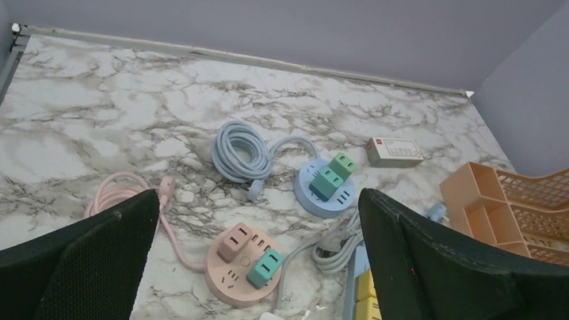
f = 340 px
TCP to the teal plug at pixel (264, 269) along tool axis ... 0.086 m
TCP to the pink round socket hub along tool axis ... 0.077 m
the pink round socket hub left or right of hand ... Left
